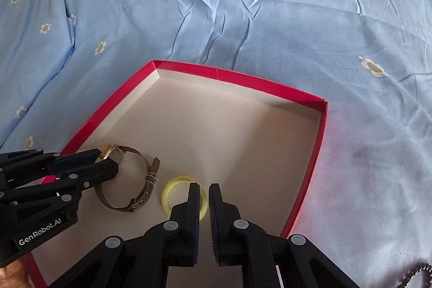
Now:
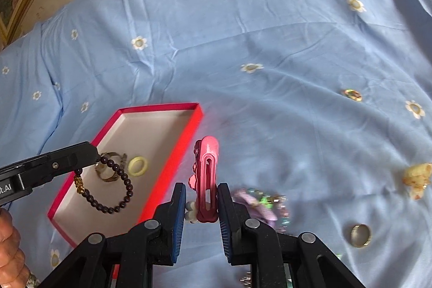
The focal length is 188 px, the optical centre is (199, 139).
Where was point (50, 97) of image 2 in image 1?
[60, 31]
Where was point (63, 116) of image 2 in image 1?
[72, 57]
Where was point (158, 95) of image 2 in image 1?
[225, 54]
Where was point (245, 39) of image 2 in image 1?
[360, 22]
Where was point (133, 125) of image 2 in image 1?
[175, 93]
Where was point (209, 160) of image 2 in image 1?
moved
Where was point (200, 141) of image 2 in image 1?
moved
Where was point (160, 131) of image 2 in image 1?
[235, 129]
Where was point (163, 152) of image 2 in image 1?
[246, 184]
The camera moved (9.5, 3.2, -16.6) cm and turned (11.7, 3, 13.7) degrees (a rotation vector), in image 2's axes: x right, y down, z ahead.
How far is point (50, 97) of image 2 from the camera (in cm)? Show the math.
In image 1: (60, 31)
Lens distortion: too large to triangulate
Estimated depth ≈ 65.2 cm
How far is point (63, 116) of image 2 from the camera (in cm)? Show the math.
In image 1: (72, 57)
Lens distortion: too large to triangulate
Estimated depth ≈ 67.9 cm
